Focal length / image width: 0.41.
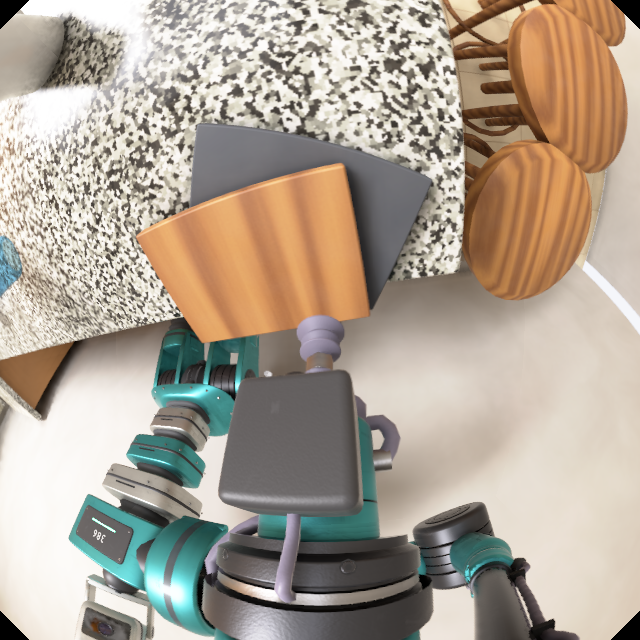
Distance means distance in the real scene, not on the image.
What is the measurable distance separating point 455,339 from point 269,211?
2.920 feet

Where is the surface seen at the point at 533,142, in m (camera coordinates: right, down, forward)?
(0.411, -0.342, 0.296)

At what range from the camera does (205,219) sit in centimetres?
15.3

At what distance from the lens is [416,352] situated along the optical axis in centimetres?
85.9

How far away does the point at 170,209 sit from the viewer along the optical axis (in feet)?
0.56

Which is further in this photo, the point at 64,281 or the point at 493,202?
the point at 493,202

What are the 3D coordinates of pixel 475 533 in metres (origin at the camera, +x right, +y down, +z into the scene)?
(0.150, 0.205, 0.158)

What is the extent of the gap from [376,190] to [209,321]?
0.559ft

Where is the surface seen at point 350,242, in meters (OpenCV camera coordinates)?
(0.020, -0.051, 0.165)

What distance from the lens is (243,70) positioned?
106 mm

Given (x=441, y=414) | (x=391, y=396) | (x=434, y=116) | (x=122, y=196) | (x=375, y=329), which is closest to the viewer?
(x=434, y=116)

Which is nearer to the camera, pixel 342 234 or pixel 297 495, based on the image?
pixel 297 495

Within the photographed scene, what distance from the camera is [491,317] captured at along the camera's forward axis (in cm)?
88.7

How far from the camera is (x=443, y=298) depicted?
3.370ft

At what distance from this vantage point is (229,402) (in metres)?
0.51

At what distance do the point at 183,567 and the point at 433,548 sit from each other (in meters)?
0.27

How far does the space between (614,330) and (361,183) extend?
4.557 ft

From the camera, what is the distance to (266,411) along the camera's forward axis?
0.06 m

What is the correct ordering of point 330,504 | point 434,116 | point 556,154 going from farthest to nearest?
point 556,154 → point 434,116 → point 330,504

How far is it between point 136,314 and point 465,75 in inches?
51.59

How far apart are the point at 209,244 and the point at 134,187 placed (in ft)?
0.30

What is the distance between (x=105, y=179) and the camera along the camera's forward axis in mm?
145

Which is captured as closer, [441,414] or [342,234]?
[342,234]
